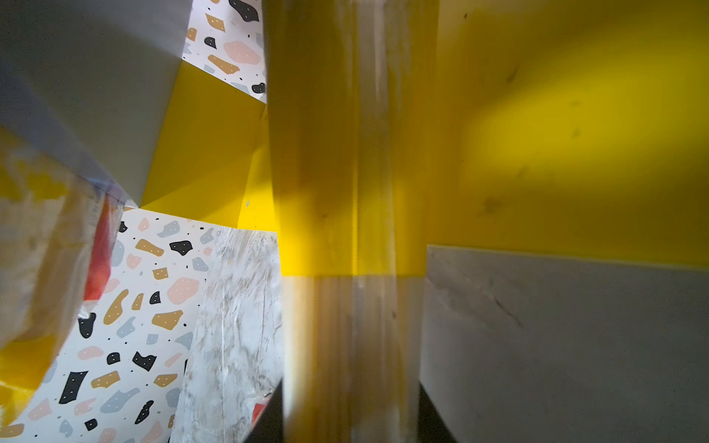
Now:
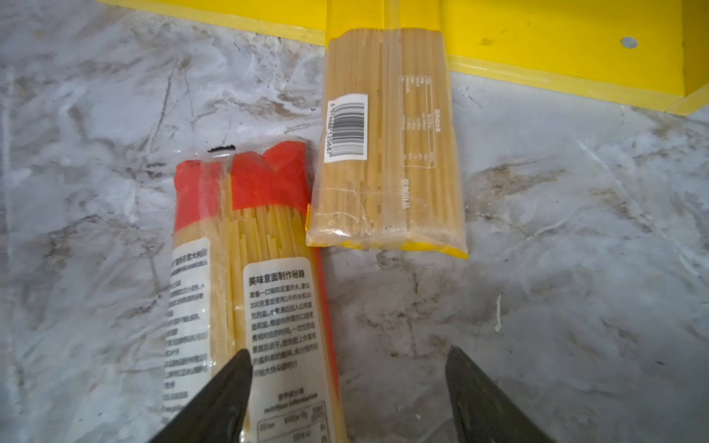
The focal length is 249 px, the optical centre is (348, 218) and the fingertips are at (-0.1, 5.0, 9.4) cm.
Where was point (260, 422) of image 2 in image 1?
out of view
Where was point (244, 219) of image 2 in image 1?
out of view
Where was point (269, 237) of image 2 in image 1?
out of view
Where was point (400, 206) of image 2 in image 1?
out of view
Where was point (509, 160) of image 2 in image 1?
out of view
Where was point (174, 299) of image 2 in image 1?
out of view
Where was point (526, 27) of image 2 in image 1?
[572, 140]
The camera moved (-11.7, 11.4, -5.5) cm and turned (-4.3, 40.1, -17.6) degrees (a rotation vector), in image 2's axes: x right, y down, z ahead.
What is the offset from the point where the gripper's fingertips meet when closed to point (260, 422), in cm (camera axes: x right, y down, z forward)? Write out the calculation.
Match in image 1: out of view, so can't triangulate
Estimated depth ≈ 10.3 cm
Right of the camera ≈ -3.7 cm
Down from the camera ≈ 7.9 cm
From the fingertips = (right, down, depth) − fingertips = (-3.7, 7.9, 10.3) − (-0.1, 5.0, 9.4) = (-3.6, 2.9, 0.9) cm
Between the fingers? no
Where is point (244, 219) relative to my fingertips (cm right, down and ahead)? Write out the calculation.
Match in image 1: out of view, so can't triangulate
Estimated depth ≈ 13.2 cm
Right of the camera = (x − centre x) × depth ÷ focal length = (244 − 348) × 13.2 ÷ 249 = -5.5 cm
Down from the camera = (y − centre y) × depth ÷ focal length = (219 − 218) × 13.2 ÷ 249 = 0.1 cm
From the fingertips = (right, down, depth) − fingertips = (-5.5, 0.1, 13.2) − (-0.1, 5.0, 9.4) = (-5.4, -4.9, 3.8) cm
Between the fingers? no
